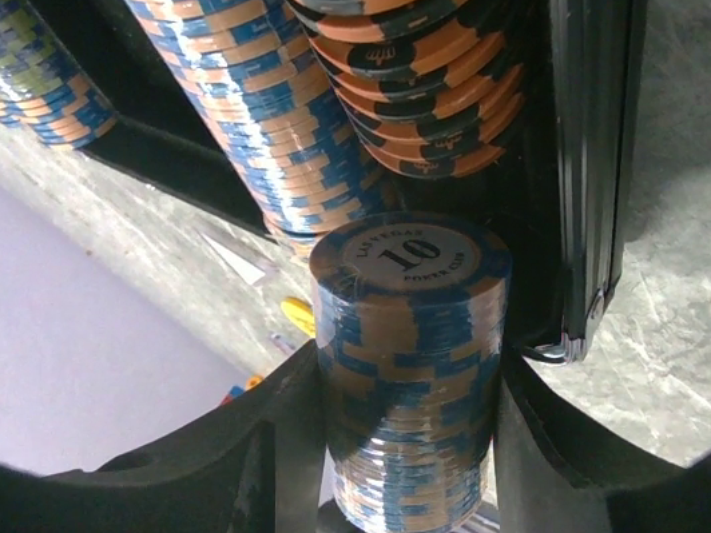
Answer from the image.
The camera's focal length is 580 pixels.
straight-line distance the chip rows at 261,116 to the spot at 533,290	7.5 centimeters
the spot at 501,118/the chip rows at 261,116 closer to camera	the spot at 501,118
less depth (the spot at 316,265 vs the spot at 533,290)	the spot at 316,265
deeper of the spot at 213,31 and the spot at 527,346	the spot at 527,346
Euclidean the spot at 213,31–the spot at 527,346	9.7 centimeters
